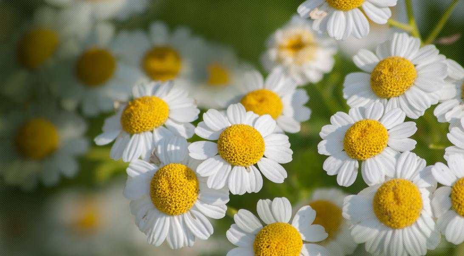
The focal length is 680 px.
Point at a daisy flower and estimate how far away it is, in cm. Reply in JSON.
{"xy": [173, 196], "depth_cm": 12.4}
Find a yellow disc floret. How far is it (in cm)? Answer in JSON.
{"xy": [174, 189], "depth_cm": 12.3}
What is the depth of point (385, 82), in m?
0.128
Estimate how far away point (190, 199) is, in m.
0.125
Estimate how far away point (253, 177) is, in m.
0.124
